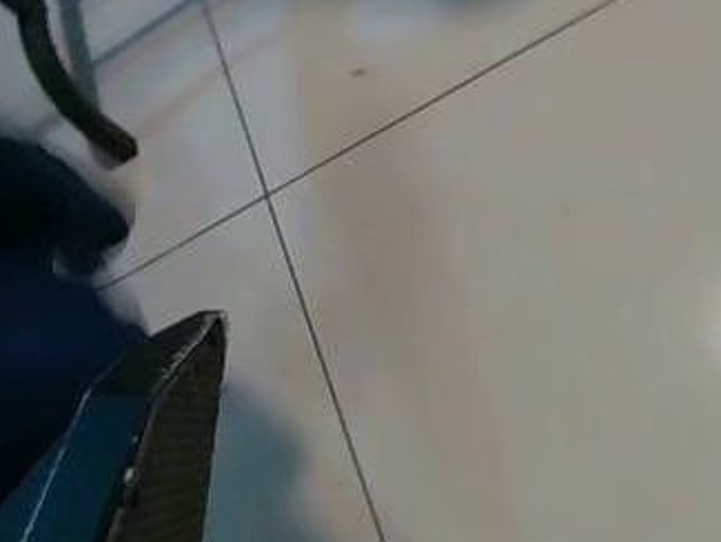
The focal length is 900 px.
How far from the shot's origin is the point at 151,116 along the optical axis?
3.115 feet

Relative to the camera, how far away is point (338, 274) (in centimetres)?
79.8

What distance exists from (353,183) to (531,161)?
168mm

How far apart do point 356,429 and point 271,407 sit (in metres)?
0.09

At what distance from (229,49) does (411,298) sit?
1.180 feet

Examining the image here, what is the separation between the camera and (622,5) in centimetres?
75.2

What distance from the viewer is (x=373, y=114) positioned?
32.90 inches

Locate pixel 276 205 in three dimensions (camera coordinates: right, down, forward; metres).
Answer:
(-0.079, -0.063, 0.846)

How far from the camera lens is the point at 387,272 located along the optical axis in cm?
77.8

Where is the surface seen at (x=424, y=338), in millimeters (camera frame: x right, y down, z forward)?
(53, 54, 742)

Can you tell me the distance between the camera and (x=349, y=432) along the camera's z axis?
74.0cm

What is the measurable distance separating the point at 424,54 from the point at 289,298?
0.852ft

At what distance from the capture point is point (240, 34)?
3.083 feet

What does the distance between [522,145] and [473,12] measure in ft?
0.50

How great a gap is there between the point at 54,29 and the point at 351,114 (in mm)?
470

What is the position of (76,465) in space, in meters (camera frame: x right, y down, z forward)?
(-0.025, 0.017, 0.080)

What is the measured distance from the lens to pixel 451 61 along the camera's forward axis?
815 millimetres

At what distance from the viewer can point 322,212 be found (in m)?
0.83
